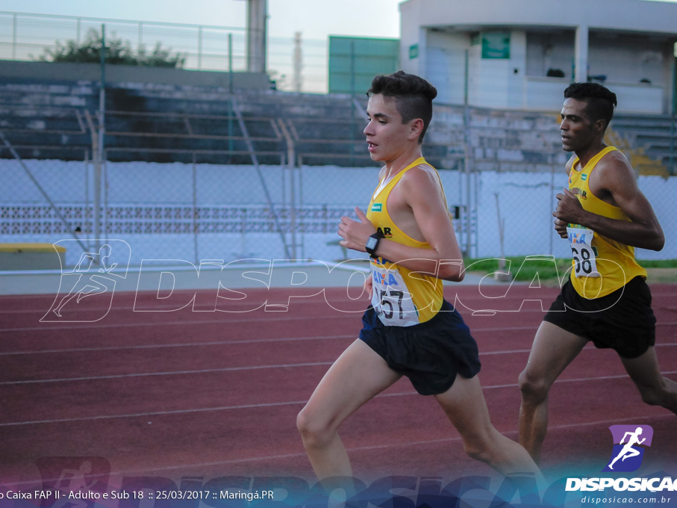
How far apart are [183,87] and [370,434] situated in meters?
16.7

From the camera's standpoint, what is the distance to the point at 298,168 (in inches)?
638

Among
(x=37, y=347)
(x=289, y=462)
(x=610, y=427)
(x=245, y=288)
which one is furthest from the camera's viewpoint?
(x=245, y=288)

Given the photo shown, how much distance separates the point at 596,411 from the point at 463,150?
1628 cm

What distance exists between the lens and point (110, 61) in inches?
807

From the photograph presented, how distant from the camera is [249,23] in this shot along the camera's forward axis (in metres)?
22.3

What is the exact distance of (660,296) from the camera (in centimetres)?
1077

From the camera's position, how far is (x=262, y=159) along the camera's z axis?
17785mm

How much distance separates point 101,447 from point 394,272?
229cm

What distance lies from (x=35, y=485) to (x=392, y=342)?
1.97 m

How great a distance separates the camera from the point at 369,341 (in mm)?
2772

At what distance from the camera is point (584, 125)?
3.40 meters

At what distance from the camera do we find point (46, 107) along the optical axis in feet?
57.5

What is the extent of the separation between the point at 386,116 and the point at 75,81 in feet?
57.9

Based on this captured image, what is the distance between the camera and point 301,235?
14537 millimetres

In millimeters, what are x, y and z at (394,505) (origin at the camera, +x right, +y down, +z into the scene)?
(242, 1088, 3135)

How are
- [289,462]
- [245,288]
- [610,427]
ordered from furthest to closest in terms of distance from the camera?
[245,288]
[610,427]
[289,462]

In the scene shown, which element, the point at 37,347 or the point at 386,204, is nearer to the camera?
the point at 386,204

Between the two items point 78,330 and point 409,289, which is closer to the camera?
point 409,289

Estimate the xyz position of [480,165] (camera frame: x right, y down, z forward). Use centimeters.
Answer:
(366, -228, 1872)

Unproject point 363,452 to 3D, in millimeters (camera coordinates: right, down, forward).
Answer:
(137, 1103, 4026)

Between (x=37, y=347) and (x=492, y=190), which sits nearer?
(x=37, y=347)

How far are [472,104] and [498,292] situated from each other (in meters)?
14.1
